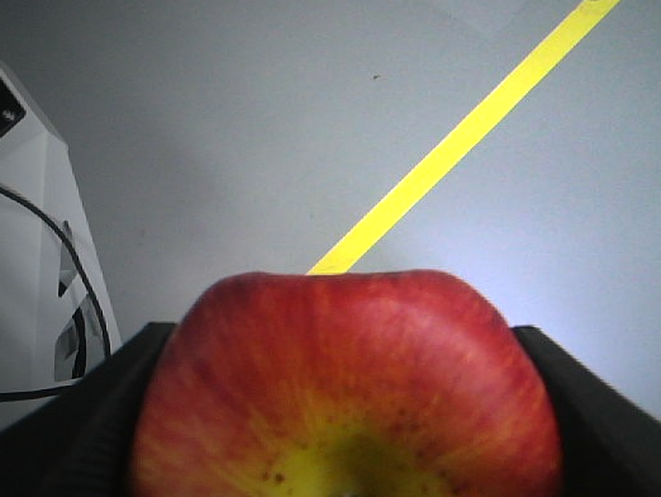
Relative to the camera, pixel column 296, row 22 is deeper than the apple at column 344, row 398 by 51.6 in.
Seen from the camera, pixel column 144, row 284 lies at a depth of 49.0 in.
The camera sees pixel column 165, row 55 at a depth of 57.0 in.
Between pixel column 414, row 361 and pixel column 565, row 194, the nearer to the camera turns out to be pixel column 414, row 361.
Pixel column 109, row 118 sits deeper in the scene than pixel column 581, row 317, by 14.9 in.
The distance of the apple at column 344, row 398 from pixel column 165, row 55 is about 58.5 in.
